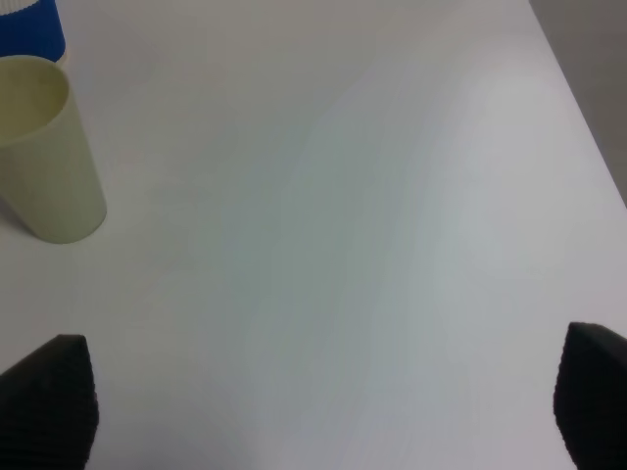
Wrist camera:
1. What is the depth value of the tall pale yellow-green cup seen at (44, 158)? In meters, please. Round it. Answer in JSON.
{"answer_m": 0.33}
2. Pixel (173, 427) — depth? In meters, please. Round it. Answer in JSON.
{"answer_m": 0.32}
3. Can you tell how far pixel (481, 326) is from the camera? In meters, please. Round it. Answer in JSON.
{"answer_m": 0.37}
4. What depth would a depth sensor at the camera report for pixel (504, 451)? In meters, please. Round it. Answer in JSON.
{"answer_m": 0.32}
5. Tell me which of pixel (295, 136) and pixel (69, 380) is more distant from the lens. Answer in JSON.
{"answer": "pixel (295, 136)"}
